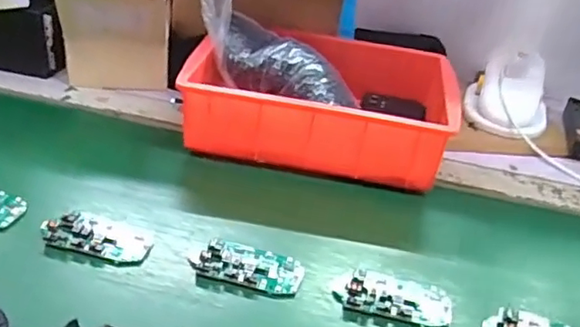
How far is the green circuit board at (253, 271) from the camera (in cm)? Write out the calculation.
Edge pixels: (189, 256), (300, 285)
Real span ≈ 10.1 cm
Span in pixels = √((300 − 189)² + (285 − 256)²) = 115 px
Focal length ≈ 590 px
Depth = focal length × real span / span in pixels = 590 × 10.1 / 115 = 51.8 cm
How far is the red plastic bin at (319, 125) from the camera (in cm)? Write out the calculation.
Edge pixels: (175, 79), (459, 130)
Real span ≈ 34.1 cm
Span in pixels = √((459 − 175)² + (130 − 79)²) = 289 px
Depth = focal length × real span / span in pixels = 590 × 34.1 / 289 = 69.6 cm
